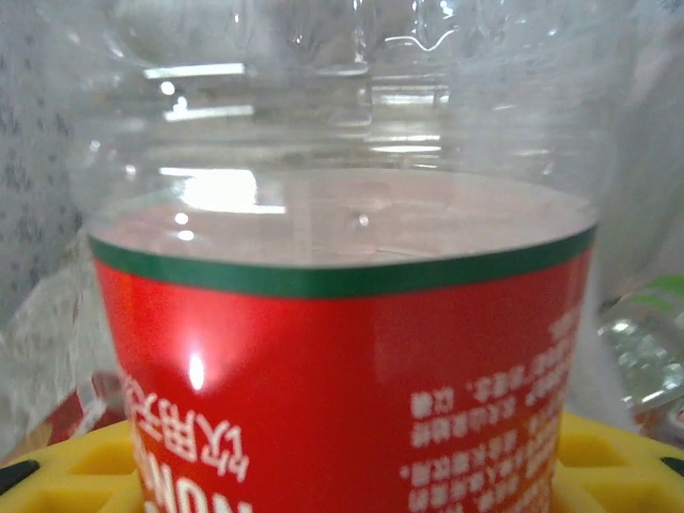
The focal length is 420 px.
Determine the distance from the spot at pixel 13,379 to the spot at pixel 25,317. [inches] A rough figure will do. 4 in.
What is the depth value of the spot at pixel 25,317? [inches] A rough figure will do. 24 in.
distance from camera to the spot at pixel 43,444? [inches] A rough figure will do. 17 in.
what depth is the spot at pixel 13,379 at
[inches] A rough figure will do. 22 in.
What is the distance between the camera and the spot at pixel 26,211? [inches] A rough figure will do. 26 in.
